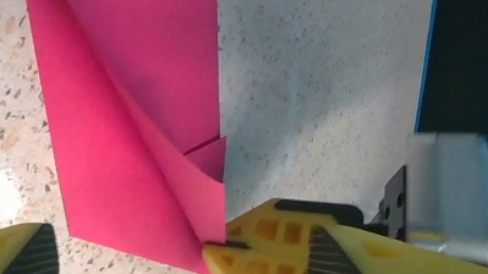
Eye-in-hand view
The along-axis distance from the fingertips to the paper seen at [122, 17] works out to 9.7 centimeters.
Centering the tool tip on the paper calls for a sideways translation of 2.2 centimeters left.
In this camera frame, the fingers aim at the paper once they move up.
